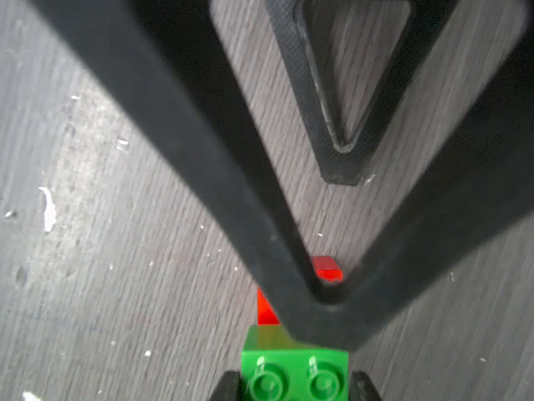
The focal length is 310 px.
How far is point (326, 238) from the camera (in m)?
0.135
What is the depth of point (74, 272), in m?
0.126
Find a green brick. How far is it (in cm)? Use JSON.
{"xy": [292, 375], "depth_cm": 8.2}
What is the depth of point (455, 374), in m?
0.149
